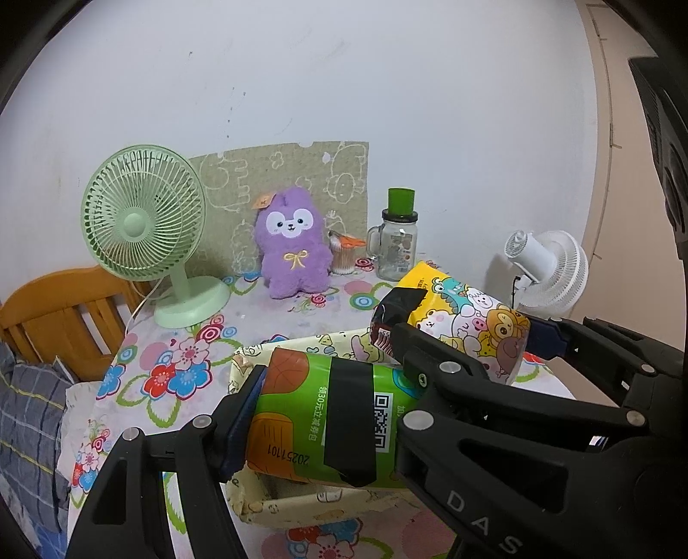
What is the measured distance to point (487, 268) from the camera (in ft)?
2.609

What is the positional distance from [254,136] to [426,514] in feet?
2.136

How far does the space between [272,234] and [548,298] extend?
0.728m

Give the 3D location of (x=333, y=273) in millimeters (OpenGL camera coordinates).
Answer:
(-29, 58, -572)

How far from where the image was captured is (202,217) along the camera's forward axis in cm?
34.0

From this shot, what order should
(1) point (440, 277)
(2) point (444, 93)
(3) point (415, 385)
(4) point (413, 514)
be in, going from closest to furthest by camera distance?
(3) point (415, 385) → (1) point (440, 277) → (4) point (413, 514) → (2) point (444, 93)

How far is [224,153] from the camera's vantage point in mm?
443

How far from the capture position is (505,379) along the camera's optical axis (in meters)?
0.092

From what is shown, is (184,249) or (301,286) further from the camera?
(301,286)

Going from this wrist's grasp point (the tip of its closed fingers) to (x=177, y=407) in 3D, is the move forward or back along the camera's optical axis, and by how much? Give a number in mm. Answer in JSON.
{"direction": "forward", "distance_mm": 142}

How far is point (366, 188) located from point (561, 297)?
596 millimetres

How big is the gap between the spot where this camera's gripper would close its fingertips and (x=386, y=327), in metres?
0.030

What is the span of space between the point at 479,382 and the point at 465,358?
0.054 feet

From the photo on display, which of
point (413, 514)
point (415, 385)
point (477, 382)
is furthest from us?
point (413, 514)

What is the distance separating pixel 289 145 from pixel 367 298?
14.06 inches

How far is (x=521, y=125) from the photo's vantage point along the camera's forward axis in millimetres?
547

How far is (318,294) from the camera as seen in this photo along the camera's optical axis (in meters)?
0.503

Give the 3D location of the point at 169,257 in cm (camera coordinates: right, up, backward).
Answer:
(-26.8, 6.5, -33.1)

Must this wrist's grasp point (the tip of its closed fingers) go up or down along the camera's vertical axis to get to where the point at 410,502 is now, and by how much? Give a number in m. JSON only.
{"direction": "down", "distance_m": 0.154}

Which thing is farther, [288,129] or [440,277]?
[288,129]

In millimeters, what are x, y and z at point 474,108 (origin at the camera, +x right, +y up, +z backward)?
(339, 509, -502)

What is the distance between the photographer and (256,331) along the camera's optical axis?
0.411 metres

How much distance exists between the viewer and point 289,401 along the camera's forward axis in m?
0.090

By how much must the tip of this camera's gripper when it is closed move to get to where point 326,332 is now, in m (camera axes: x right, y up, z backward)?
(-0.032, -0.015, -0.280)

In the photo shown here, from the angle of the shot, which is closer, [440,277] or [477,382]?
[477,382]

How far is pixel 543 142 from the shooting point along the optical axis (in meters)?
0.590

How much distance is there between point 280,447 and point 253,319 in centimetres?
38.7
